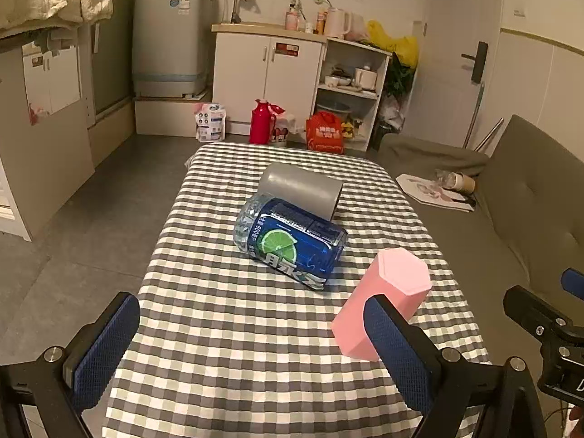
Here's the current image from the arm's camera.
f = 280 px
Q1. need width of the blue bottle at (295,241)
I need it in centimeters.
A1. 6.8 cm.

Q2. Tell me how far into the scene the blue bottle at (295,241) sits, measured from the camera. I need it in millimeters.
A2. 268 mm.

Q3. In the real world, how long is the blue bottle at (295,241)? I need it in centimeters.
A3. 11.0 cm.

